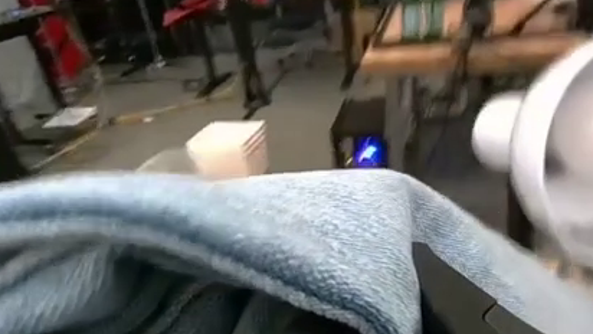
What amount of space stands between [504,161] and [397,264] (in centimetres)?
26.8

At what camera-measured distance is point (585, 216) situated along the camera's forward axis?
0.28m

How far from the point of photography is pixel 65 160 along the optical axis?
3358 millimetres

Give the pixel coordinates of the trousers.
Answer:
(170,252)

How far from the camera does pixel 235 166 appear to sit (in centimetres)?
266.5

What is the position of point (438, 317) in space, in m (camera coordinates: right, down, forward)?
(0.021, 0.022, 0.067)

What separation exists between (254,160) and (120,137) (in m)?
1.37

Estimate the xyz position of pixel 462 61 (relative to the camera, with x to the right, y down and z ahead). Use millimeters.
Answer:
(549, -348, 1498)

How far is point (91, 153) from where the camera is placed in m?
3.42

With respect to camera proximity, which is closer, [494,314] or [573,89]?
[494,314]

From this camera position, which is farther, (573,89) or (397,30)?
(397,30)

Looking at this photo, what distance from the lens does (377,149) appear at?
1930mm

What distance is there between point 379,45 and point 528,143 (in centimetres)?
147.1

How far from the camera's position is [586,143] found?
0.29 m

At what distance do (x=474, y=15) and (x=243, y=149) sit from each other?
1524mm

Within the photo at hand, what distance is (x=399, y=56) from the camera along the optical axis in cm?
155.4

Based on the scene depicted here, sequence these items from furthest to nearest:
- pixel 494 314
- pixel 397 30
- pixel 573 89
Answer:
pixel 397 30
pixel 573 89
pixel 494 314

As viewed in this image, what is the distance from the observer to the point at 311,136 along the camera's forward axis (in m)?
3.07
